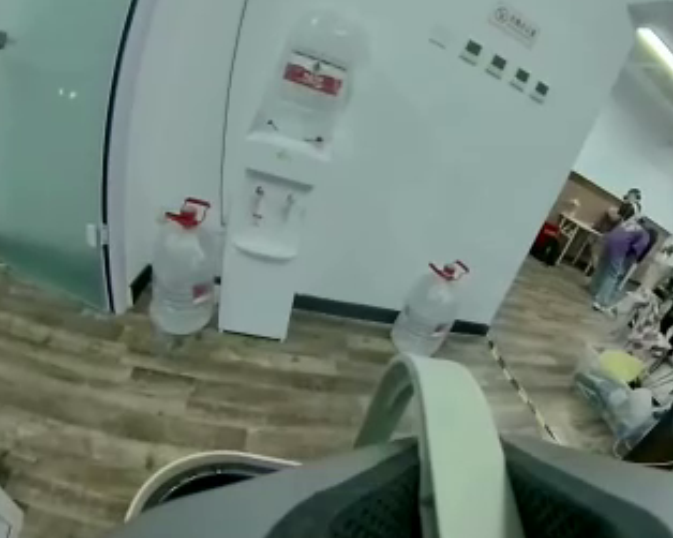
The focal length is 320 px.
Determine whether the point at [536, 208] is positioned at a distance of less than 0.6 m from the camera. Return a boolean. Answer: false
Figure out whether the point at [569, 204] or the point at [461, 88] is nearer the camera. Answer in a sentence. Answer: Checking the point at [461, 88] against the point at [569, 204], the one with less depth is the point at [461, 88].
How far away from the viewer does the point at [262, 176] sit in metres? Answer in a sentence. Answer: The range from the camera to the point at [262, 176] is 1.12 m.
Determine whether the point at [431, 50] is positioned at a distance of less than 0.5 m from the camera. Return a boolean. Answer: false
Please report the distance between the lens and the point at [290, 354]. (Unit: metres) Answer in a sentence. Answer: The point at [290, 354] appears at a camera distance of 1.40 m.
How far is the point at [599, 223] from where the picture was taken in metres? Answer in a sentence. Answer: The range from the camera to the point at [599, 223] is 3.59 m.
